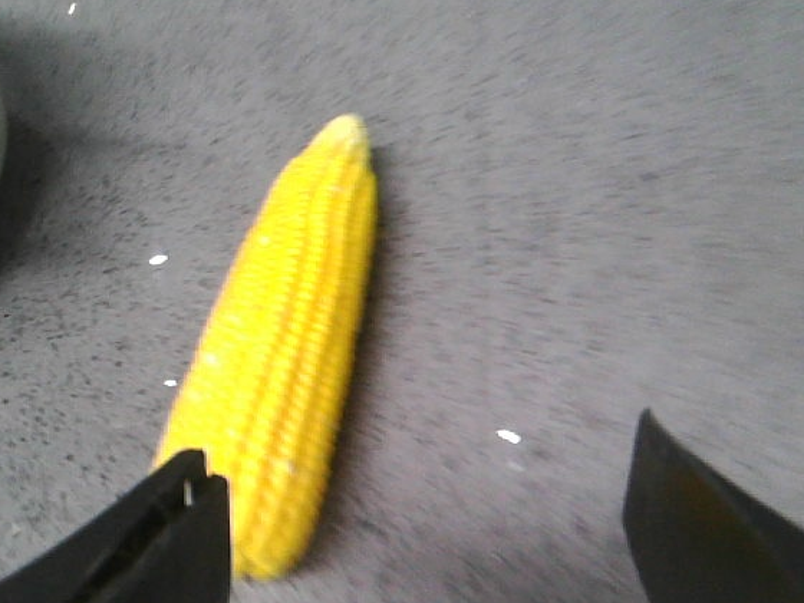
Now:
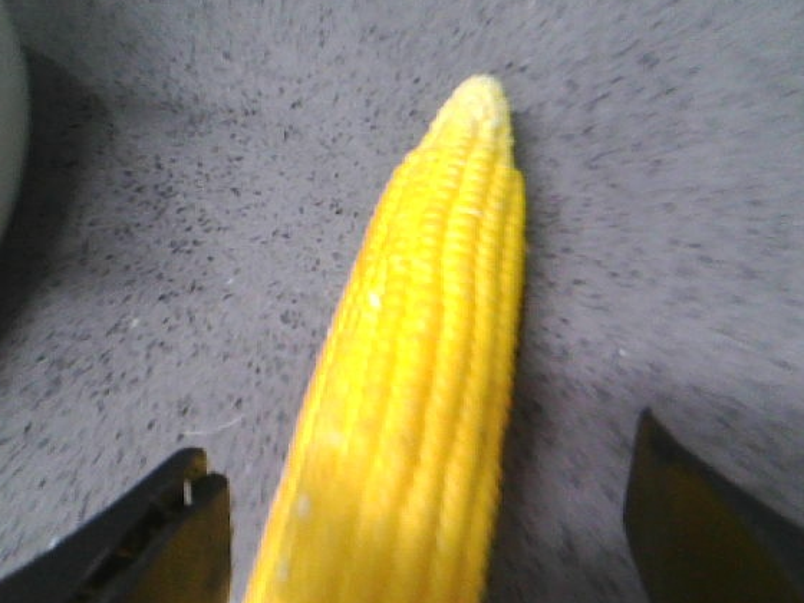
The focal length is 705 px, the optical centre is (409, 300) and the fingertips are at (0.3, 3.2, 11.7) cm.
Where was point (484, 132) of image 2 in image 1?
[347, 146]
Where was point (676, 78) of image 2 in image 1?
[489, 127]
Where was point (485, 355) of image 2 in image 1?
[335, 286]
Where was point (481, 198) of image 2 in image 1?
[340, 181]
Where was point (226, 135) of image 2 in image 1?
[160, 161]
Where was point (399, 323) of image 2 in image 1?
[270, 266]
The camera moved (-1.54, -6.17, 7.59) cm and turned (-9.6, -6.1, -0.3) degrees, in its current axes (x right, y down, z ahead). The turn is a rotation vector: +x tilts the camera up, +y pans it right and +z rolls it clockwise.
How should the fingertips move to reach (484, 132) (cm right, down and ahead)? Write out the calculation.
Same point in image 1: (347, 146)
Lens distortion: small
With the camera's turn undone = (347, 146) rotated by (9.6, 6.1, 0.3) degrees = (422, 17)
Parallax in y = 17 - 132 = -115 px
Pixels from centre = 17 - 300 = -283 px
Depth = (focal length * move down - pixels from centre * move ahead) / parallax = (705 * (-6.17) - (-283) * 7.59) / (-115) = (-4349.85 - (-2147.97)) / (-115) = -2201.88 / (-115) = 19.1 cm
Right of the camera = (x - centre x) * depth / focal length = (484 - 409) * 19.1 / 705 = 2.0 cm
Down from the camera = (y - centre y) * depth / focal length = (132 - 300) * 19.1 / 705 = -4.6 cm
From the fingertips = (right, down, depth) - fingertips = (2.0, -4.6, 19.1) - (0.3, 3.2, 11.7) = (1.7, -7.8, 7.4) cm
Would the fingertips close on that exact spot? no
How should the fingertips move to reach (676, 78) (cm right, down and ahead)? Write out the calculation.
Same point in image 1: (489, 127)
Lens distortion: small
With the camera's turn undone = (489, 127) rotated by (9.6, 6.1, 0.3) degrees = (575, -9)
Parallax in x = 575 - 676 = -101 px
Pixels from centre = 575 - 409 = 166 px
Depth = (focal length * move right - pixels from centre * move ahead) / parallax = (705 * (-1.54) - 166 * 7.59) / (-101) = (-1085.7 - 1259.94) / (-101) = -2345.64 / (-101) = 23.2 cm
Right of the camera = (x - centre x) * depth / focal length = (676 - 409) * 23.2 / 705 = 8.8 cm
Down from the camera = (y - centre y) * depth / focal length = (78 - 300) * 23.2 / 705 = -7.3 cm
From the fingertips = (right, down, depth) - fingertips = (8.8, -7.3, 23.2) - (0.3, 3.2, 11.7) = (8.5, -10.5, 11.5) cm
Would the fingertips close on that exact spot? no
